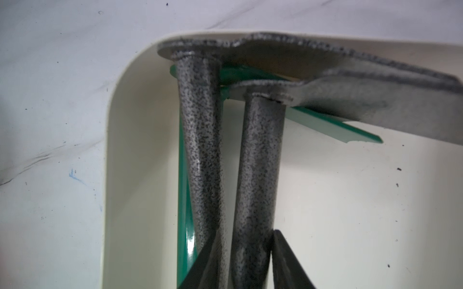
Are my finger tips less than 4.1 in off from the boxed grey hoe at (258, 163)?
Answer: yep
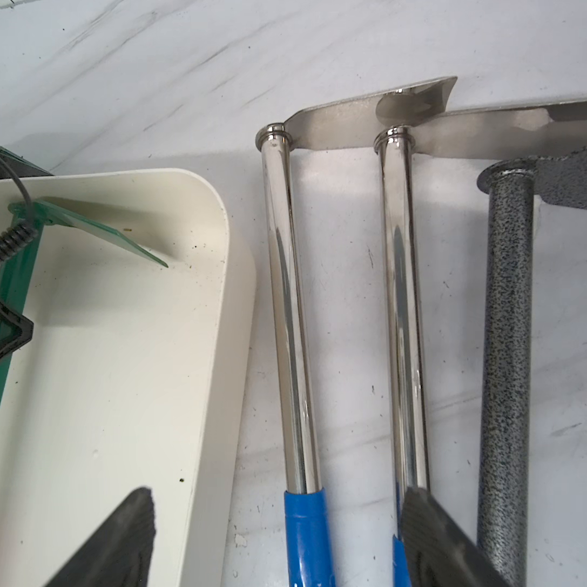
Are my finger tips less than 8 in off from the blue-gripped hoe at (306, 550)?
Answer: yep
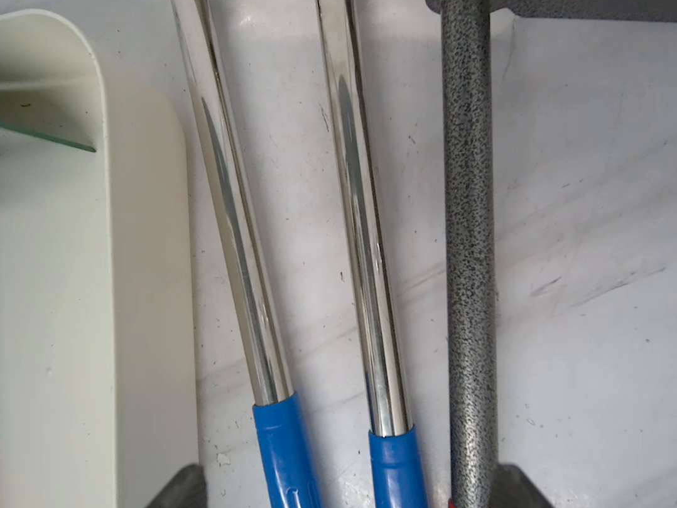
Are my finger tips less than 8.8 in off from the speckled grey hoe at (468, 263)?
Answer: yep
